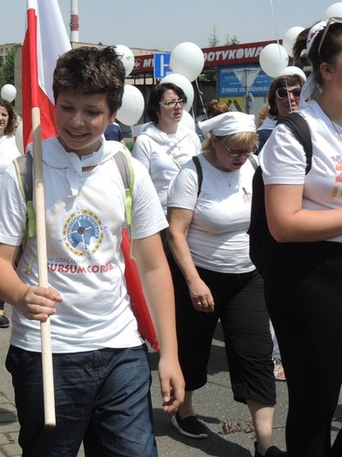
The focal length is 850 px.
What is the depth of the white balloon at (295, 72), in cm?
703.5
